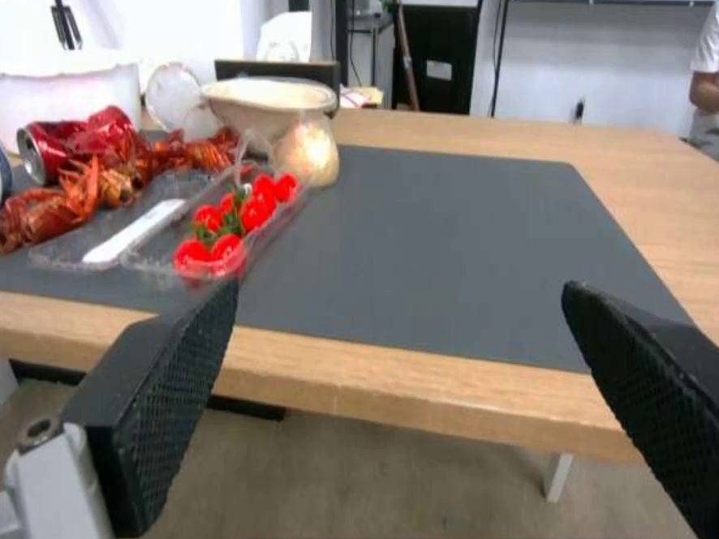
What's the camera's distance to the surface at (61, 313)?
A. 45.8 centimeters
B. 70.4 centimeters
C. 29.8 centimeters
C. 29.8 centimeters
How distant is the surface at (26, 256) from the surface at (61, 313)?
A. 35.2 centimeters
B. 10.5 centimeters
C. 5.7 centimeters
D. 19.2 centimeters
B. 10.5 centimeters
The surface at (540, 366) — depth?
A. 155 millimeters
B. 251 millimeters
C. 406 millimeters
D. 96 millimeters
B. 251 millimeters
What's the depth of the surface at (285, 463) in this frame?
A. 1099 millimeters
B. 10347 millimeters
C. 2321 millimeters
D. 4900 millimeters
A. 1099 millimeters
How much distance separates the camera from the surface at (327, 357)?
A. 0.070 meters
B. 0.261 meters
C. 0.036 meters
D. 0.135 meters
B. 0.261 meters
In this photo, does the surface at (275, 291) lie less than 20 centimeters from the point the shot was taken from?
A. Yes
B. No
B. No
